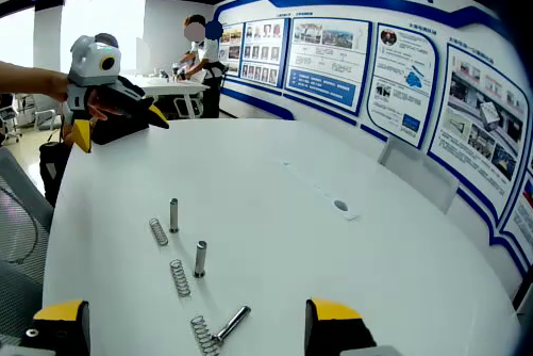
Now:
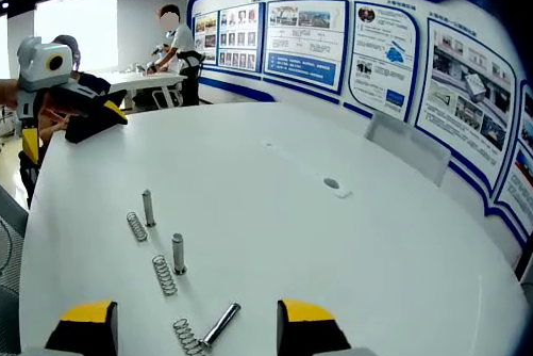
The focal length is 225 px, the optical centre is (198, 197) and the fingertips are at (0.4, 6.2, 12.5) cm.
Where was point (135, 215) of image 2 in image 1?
[158, 221]
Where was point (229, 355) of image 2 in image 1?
[238, 350]
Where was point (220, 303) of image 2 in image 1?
[232, 305]
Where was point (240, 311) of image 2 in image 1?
[250, 313]
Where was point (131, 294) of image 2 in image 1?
[149, 293]
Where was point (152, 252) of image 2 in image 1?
[171, 256]
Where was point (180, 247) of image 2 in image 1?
[203, 253]
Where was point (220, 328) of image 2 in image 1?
[232, 327]
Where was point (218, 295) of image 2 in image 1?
[231, 298]
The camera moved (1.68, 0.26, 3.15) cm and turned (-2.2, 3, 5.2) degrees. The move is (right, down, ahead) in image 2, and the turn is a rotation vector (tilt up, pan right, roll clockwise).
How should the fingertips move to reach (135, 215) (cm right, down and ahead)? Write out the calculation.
Match in image 1: (158, 221)
Lens distortion: too large to triangulate
Depth by eye: about 32.5 cm
Right of the camera: about -9.4 cm
Down from the camera: about 2.7 cm
From the fingertips = (right, down, depth) - fingertips = (-9.4, 2.7, 32.5) - (0.4, 6.2, 12.5) = (-9.8, -3.5, 20.0) cm
If I closed now, would that point be between the fingertips? no
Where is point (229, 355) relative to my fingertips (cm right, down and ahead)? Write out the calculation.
Match in image 1: (238, 350)
Lens distortion: noticeable, but triangulation still works here
Without the rotation = (238, 350) rotated by (2.2, -3, -5.2) degrees = (238, 333)
Shift in y = 333 - 355 = -22 px
Pixels from centre = 333 - 197 = 136 px
Depth = (focal length * move down - pixels from centre * move ahead) / shift = (225 * 0.26 - 136 * 3.15) / (-22) = (58.5 - 428.4) / (-22) = -369.9 / (-22) = 16.8 cm
Right of the camera: about 2.8 cm
Down from the camera: about 14.5 cm
From the fingertips = (right, down, depth) - fingertips = (2.8, 14.5, 16.8) - (0.4, 6.2, 12.5) = (2.4, 8.3, 4.3) cm
If I closed now, would that point be between the fingertips? no
